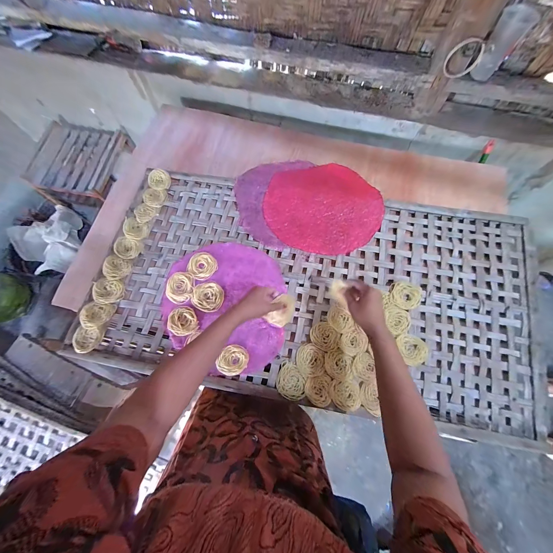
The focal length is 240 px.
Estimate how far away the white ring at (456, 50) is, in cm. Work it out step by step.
Edge pixels: (482, 39), (445, 76)
Real size: about 14.7 cm
Size in the image = sqrt((482 - 445)^2 + (76 - 39)^2) = 52 px
Depth = focal length * real size / size in the image = 240 * 14.7 / 52 = 67.8 cm
